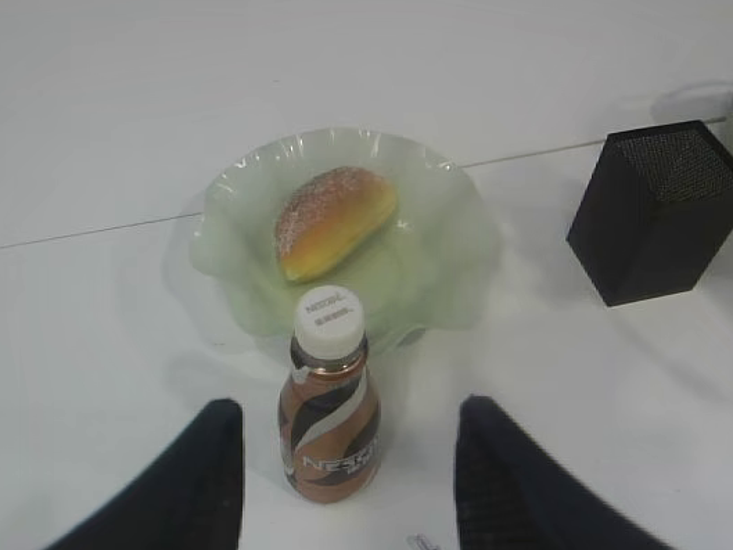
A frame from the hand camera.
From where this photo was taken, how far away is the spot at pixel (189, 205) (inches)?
Roughly 22.3in.
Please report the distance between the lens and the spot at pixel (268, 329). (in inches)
About 17.8in.
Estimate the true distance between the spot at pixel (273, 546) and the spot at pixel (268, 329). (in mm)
It's about 133mm.
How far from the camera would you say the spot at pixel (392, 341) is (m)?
0.436m.
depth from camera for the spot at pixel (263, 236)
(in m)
It's 0.536m away.
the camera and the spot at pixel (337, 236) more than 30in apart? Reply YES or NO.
NO
